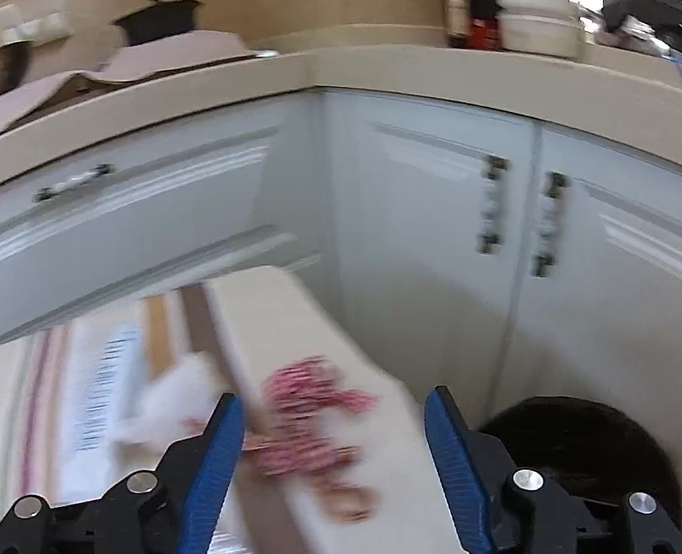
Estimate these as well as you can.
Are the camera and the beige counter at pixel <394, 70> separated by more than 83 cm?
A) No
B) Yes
A
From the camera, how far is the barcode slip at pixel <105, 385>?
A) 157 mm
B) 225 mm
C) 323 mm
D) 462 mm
B
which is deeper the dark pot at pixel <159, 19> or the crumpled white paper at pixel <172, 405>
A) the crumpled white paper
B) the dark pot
B
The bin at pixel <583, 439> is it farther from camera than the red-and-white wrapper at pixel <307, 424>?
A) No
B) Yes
B
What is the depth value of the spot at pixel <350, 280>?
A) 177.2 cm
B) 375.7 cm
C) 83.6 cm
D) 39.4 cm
C
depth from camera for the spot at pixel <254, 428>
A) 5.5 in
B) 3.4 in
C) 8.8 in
C
